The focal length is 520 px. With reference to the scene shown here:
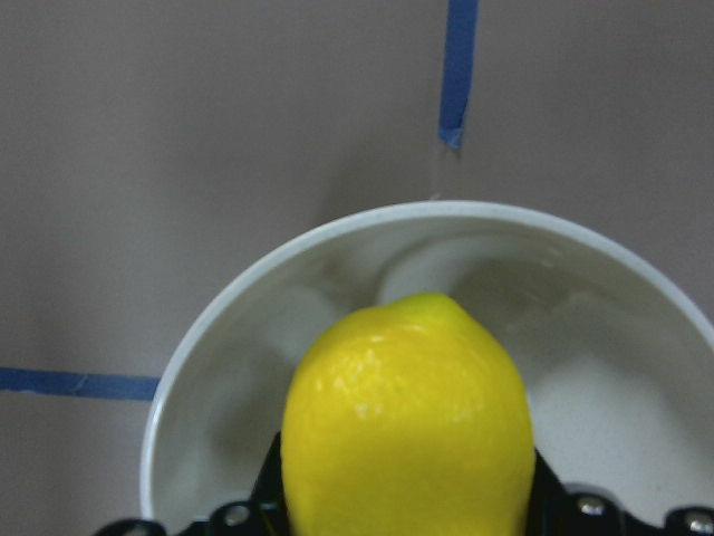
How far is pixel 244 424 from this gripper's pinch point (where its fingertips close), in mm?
49

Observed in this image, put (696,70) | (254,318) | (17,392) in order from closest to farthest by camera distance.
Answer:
(254,318) < (696,70) < (17,392)

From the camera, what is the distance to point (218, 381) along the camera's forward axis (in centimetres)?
15.0

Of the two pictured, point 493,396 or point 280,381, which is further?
point 280,381

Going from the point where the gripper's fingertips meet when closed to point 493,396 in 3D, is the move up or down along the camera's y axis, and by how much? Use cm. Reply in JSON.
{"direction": "up", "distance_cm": 2.4}

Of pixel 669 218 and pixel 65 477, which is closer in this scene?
pixel 669 218

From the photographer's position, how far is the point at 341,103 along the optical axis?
0.183 meters

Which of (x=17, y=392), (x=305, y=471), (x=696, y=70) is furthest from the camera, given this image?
(x=17, y=392)

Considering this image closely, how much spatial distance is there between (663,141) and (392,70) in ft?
0.315

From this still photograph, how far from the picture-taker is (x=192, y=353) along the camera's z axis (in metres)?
0.126

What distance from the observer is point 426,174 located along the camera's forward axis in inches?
7.28

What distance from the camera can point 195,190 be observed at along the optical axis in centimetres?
19.2

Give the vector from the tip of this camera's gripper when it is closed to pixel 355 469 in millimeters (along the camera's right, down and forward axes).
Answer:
(-13, -7, -29)

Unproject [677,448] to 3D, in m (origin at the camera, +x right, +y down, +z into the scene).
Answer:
(0.108, 0.061, 0.176)

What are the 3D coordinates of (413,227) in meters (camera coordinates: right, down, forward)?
(0.014, -0.011, 0.139)

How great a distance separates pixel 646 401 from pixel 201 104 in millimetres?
187

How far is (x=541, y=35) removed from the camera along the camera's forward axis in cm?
17.5

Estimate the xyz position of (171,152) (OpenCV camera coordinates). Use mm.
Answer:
(-69, -42, 190)

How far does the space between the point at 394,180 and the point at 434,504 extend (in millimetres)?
107

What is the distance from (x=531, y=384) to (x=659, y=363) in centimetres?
4.4

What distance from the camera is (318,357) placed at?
0.147 metres

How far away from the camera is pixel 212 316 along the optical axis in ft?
0.402

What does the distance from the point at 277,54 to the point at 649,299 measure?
143 millimetres

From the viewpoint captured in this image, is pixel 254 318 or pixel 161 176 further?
pixel 161 176

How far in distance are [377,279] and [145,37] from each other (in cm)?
11.9

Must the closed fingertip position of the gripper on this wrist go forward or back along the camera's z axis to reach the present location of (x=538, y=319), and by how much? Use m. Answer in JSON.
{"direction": "forward", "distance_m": 0.023}

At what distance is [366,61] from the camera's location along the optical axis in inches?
7.10
